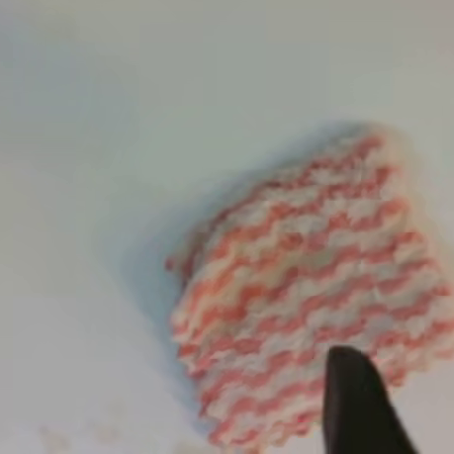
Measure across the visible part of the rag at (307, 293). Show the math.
Physical size ≈ 11.5 cm
Edge pixels: (179, 357), (427, 234)
Size in pixels = sqrt((427 - 179)^2 + (357 - 234)^2) = 277 px
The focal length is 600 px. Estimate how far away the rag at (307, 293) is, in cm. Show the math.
Distance = focal length * physical size / size in pixels = 600 * 11.5 / 277 = 24.9 cm
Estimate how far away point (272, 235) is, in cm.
24.9
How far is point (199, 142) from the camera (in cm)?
26.3
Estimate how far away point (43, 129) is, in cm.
27.5
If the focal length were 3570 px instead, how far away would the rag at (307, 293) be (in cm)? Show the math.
Distance = focal length * physical size / size in pixels = 3570 * 11.5 / 277 = 148.2 cm
